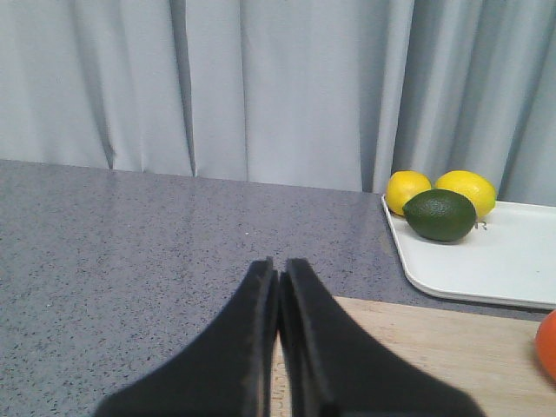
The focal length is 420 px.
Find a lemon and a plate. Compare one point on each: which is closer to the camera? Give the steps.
Lemon: at (406, 184), depth ≈ 58.7 cm
Plate: at (502, 264), depth ≈ 50.6 cm
Depths: 50.6 < 58.7
Closer to the camera: plate
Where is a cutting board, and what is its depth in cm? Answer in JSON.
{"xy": [481, 354], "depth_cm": 34.5}
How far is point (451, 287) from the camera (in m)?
0.453
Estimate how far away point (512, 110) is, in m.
0.643
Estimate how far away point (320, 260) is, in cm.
49.1
